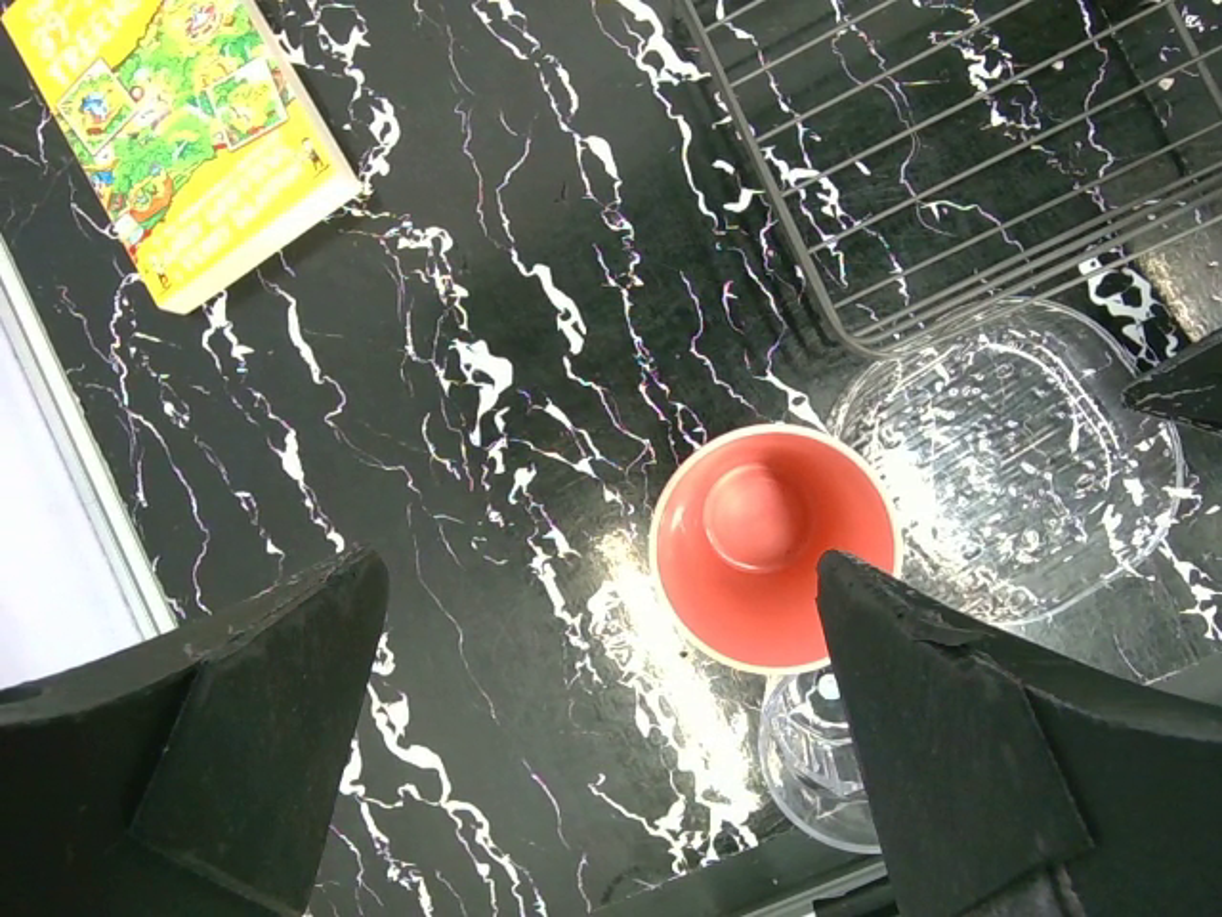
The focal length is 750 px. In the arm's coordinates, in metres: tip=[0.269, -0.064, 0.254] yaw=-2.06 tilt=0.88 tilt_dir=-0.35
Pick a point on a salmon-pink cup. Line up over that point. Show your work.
Salmon-pink cup: pixel (774, 495)
Going straight down, the gripper lands at: (658, 521)
Offset right in the image ≈ 0.048 m
Offset up in the image ≈ 0.005 m
Image right, in the arm's axes = (cos(yaw), sin(yaw)) = (cos(-2.06), sin(-2.06)) = (-0.470, -0.883)
Image up, in the arm's axes = (-sin(yaw), cos(yaw)) = (0.883, -0.470)
Move = offset right · image right + offset up · image up = 0.048 · (-0.470, -0.883) + 0.005 · (0.883, -0.470) = (-0.018, -0.045) m
Target = tip + move = (0.269, -0.064) + (-0.018, -0.045) = (0.251, -0.109) m
Distance to move = √((-0.018)² + (-0.045)²) = 0.048 m
Lined up before moving (within 0.02 m)? 0.048 ≥ 0.02, so no
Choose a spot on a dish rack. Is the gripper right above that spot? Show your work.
Dish rack: pixel (974, 153)
Going straight down, the gripper lands at: (658, 521)
Offset right in the image ≈ 0.144 m
Offset up in the image ≈ 0.177 m
Image right, in the arm's axes = (cos(yaw), sin(yaw)) = (cos(-2.06), sin(-2.06)) = (-0.470, -0.883)
Image up, in the arm's axes = (-sin(yaw), cos(yaw)) = (0.883, -0.470)
Move = offset right · image right + offset up · image up = 0.144 · (-0.470, -0.883) + 0.177 · (0.883, -0.470) = (0.089, -0.210) m
Target = tip + move = (0.269, -0.064) + (0.089, -0.210) = (0.358, -0.274) m
Distance to move = √(0.089² + (-0.210)²) = 0.228 m
Lined up (within 0.02 m)? 0.228 ≥ 0.02, so no
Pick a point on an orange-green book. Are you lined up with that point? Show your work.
Orange-green book: pixel (201, 142)
Going straight down, the gripper lands at: (658, 521)
Offset right in the image ≈ -0.264 m
Offset up in the image ≈ 0.193 m
Image right, in the arm's axes = (cos(yaw), sin(yaw)) = (cos(-2.06), sin(-2.06)) = (-0.470, -0.883)
Image up, in the arm's axes = (-sin(yaw), cos(yaw)) = (0.883, -0.470)
Move = offset right · image right + offset up · image up = -0.264 · (-0.470, -0.883) + 0.193 · (0.883, -0.470) = (0.294, 0.142) m
Target = tip + move = (0.269, -0.064) + (0.294, 0.142) = (0.563, 0.078) m
Distance to move = √(0.294² + 0.142²) = 0.326 m
Lined up (within 0.02 m)? 0.326 ≥ 0.02, so no
